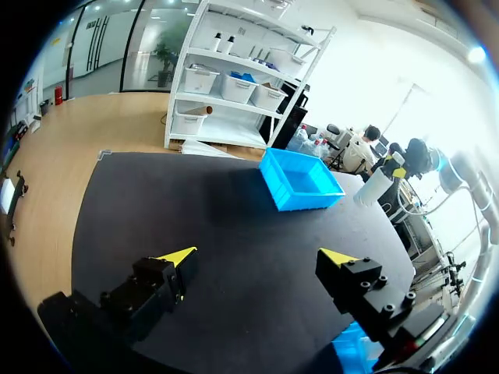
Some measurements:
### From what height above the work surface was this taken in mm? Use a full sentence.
The camera is 279 mm above the work surface.

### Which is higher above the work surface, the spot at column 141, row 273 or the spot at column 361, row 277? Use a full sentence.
Of the spot at column 141, row 273 and the spot at column 361, row 277, the spot at column 361, row 277 is higher.

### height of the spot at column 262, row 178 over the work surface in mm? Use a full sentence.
Relative to the work surface, the height of the spot at column 262, row 178 is 0 mm.

